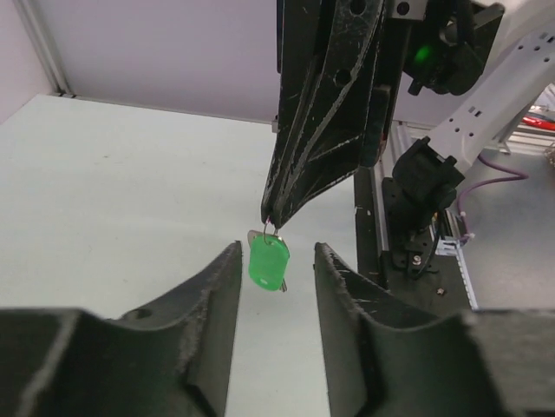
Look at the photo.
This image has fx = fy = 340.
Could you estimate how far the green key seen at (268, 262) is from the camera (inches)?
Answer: 6.9 inches
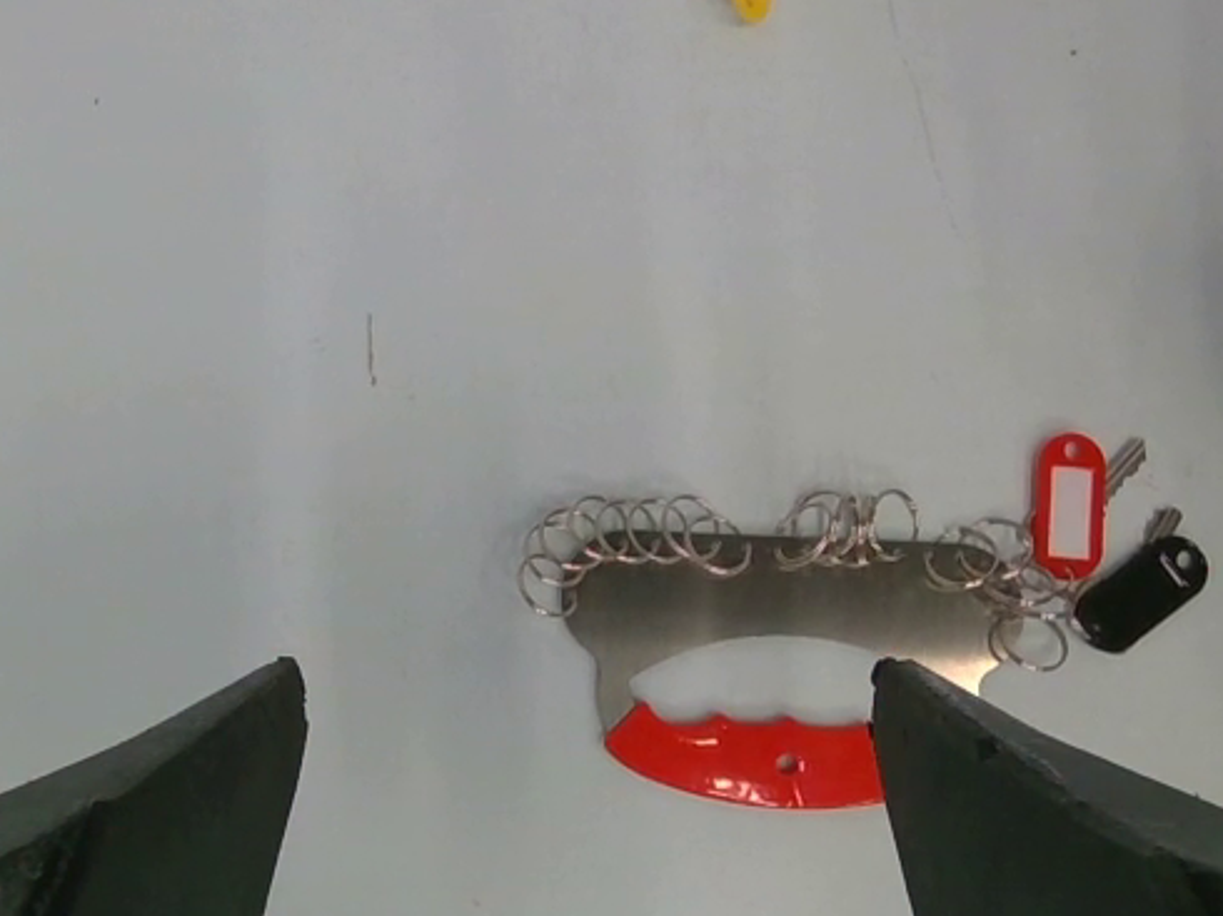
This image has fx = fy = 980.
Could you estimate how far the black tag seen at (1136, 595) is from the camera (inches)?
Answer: 12.4 inches
